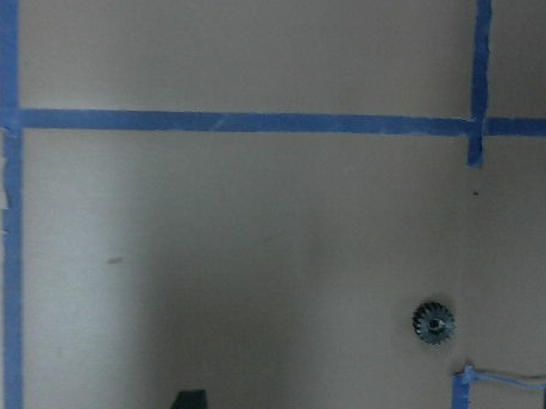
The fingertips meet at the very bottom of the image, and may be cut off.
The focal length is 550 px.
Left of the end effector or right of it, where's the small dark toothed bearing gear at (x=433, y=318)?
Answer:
Right.
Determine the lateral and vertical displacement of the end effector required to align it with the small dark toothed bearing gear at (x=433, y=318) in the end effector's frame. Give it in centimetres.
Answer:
4.3 centimetres to the right; 2.2 centimetres down.
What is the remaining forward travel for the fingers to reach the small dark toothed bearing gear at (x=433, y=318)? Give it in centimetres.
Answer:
About 13.9 centimetres.
